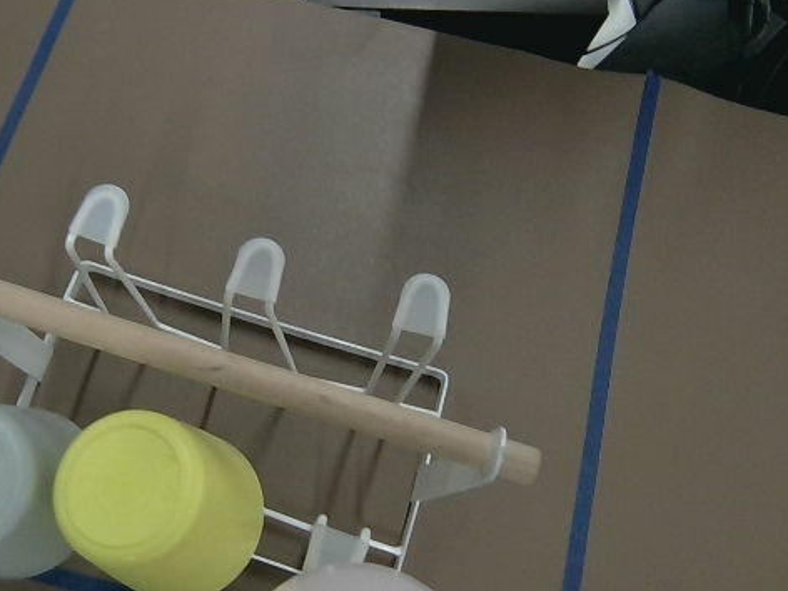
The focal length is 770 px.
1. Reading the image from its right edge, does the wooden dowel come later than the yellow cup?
no
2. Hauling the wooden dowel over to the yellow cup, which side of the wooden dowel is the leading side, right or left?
left
